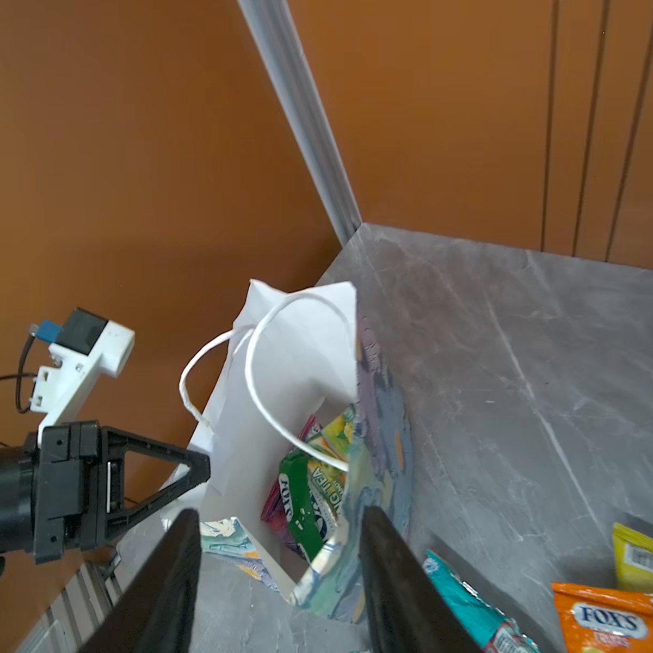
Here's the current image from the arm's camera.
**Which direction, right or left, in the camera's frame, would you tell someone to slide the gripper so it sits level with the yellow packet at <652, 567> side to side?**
right

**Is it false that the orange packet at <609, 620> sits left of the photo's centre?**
yes

